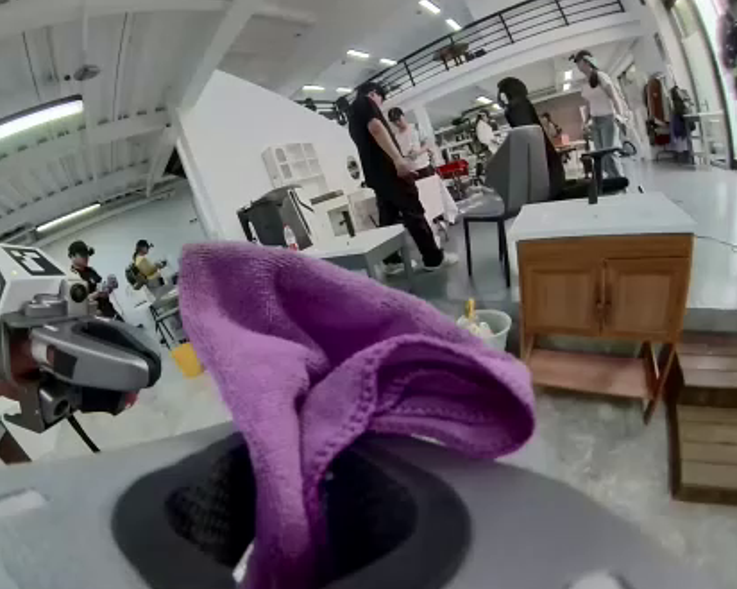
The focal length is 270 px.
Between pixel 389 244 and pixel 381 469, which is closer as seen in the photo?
pixel 381 469

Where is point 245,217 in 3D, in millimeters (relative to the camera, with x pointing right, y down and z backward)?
(-1438, -935, -2925)

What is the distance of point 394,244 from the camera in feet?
5.258

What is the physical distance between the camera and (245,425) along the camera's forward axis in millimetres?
71

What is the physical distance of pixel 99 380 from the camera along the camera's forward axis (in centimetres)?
13.1

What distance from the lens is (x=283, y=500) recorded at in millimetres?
69

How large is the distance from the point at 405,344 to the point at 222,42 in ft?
9.212

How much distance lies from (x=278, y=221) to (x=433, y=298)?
1867mm

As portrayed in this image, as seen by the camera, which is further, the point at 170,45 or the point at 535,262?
the point at 170,45

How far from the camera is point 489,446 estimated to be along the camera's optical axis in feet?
0.291

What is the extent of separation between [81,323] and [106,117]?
144.91 inches

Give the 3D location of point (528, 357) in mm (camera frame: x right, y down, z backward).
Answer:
(778, 297, -1269)

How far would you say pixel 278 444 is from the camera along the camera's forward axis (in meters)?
0.072

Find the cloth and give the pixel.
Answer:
[333, 364]

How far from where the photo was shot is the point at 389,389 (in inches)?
3.41

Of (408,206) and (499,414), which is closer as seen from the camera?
(499,414)

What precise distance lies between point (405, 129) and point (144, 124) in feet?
10.131

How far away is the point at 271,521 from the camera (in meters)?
0.068
